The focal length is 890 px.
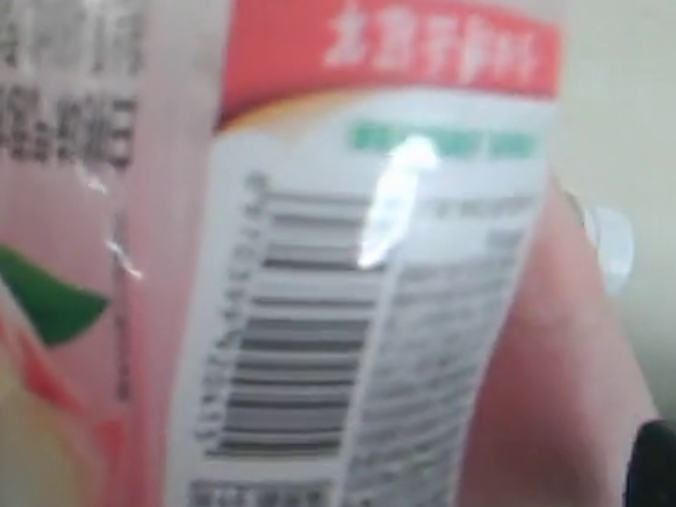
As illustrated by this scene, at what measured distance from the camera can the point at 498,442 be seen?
0.108 m

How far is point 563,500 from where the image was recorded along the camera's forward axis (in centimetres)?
10.9

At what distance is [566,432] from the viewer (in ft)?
0.355

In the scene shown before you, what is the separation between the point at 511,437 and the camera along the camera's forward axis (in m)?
0.108

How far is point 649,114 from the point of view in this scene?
0.297 metres
